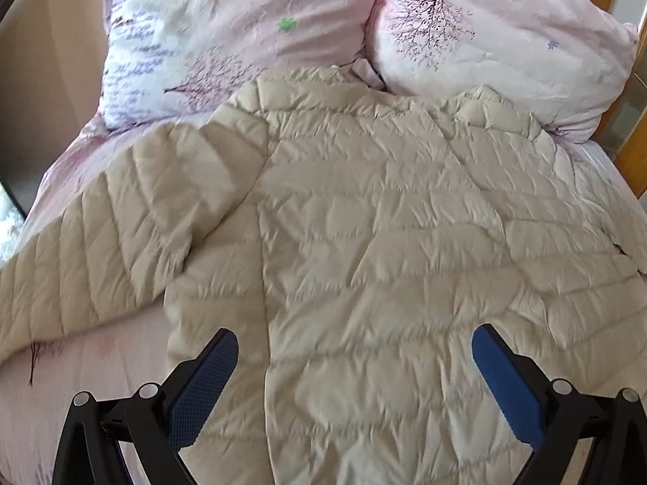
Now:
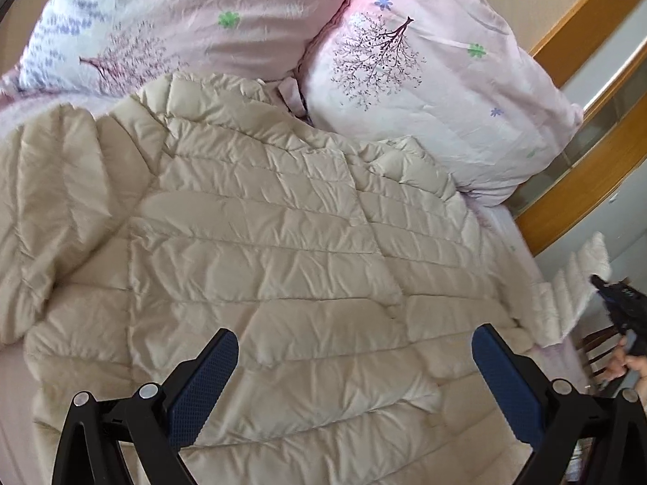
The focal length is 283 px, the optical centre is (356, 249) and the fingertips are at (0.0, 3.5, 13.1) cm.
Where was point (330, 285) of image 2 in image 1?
[434, 216]
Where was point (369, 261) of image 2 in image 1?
[466, 194]
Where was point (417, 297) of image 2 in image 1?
[516, 222]
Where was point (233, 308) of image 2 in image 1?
[352, 241]
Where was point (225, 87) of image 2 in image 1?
[306, 78]
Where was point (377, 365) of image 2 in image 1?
[483, 278]
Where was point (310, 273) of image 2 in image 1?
[416, 207]
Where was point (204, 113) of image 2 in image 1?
[294, 102]
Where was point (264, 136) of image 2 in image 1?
[353, 109]
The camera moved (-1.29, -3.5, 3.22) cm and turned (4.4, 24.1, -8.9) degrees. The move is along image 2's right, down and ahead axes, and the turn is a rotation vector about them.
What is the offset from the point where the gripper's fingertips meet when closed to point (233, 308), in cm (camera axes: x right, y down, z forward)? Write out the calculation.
Same point in image 1: (352, 241)
Lens distortion: too large to triangulate
Estimated depth: about 15.9 cm
Right of the camera: about -7.5 cm
Down from the camera: about 3.6 cm
Offset = (right, down, depth) - fingertips = (-7.5, 3.6, 15.9) - (0.0, 3.5, 13.1) = (-7.5, 0.1, 2.8) cm
Between the fingers? no
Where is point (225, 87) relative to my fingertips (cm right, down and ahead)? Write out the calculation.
Same point in image 1: (306, 78)
Lens distortion: too large to triangulate
Estimated depth: about 21.8 cm
Right of the camera: about -12.6 cm
Down from the camera: about -15.6 cm
Offset = (right, down, depth) - fingertips = (-12.6, -15.6, 21.8) - (0.0, 3.5, 13.1) = (-12.6, -19.1, 8.7) cm
Between the fingers? no
